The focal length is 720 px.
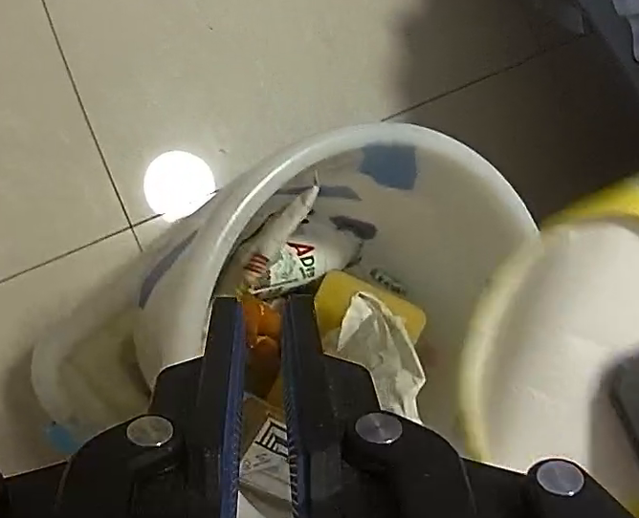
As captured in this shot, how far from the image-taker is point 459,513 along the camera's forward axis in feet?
0.206

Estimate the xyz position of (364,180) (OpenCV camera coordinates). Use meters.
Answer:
(0.023, -0.039, 0.297)

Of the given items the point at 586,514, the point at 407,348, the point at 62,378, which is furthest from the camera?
the point at 62,378

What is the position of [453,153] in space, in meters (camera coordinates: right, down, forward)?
(0.059, -0.045, 0.255)

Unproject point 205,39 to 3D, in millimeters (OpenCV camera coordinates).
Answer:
(-108, -208, 537)

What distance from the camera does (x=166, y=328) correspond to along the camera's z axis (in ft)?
0.614

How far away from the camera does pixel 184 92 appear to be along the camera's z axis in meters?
0.524

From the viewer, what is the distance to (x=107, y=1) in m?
0.495

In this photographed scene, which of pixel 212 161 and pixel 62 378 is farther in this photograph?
pixel 212 161

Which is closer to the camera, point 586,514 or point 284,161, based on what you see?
point 586,514

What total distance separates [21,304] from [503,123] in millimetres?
568

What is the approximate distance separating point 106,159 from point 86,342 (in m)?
0.199

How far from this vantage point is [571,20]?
790 mm

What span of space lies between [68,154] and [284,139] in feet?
0.671

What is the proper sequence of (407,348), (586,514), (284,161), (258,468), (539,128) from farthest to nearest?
(539,128), (407,348), (258,468), (284,161), (586,514)

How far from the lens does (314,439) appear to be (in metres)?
0.078

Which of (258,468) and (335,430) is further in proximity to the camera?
(258,468)

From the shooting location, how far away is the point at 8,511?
0.206 ft

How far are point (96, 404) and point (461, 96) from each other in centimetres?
52.4

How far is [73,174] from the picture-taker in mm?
474

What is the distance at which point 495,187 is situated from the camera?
0.265m

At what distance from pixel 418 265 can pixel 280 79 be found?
304 millimetres

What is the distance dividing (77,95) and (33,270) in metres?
0.160
